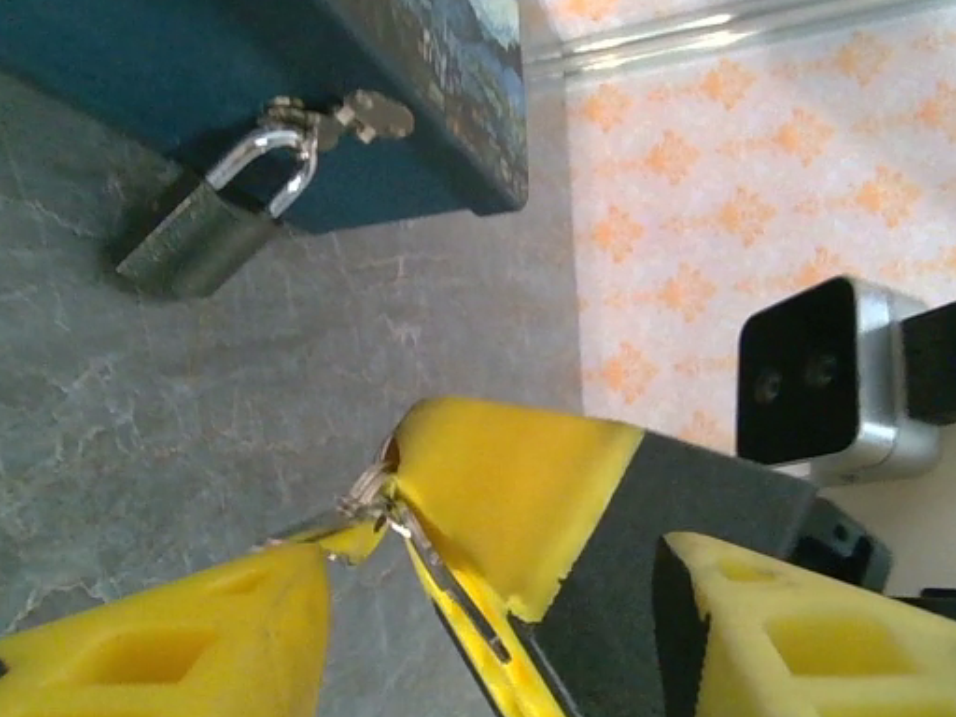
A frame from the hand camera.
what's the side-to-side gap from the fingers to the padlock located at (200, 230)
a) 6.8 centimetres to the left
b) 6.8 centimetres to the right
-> a) 6.8 centimetres to the left
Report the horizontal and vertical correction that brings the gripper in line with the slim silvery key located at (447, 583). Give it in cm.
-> 0.8 centimetres to the left, then 1.8 centimetres down
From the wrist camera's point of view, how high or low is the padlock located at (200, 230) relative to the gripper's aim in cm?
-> 1.4 centimetres up
